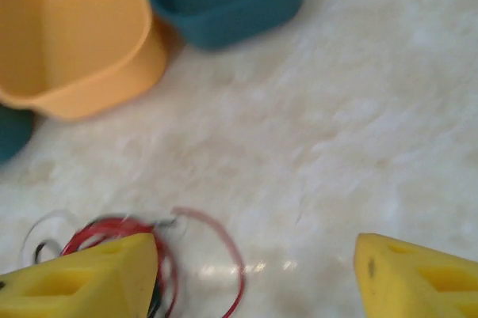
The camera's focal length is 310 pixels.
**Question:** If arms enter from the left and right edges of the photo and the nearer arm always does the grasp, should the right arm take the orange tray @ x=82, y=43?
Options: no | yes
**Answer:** no

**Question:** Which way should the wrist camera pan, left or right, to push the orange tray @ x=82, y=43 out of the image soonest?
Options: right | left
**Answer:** right

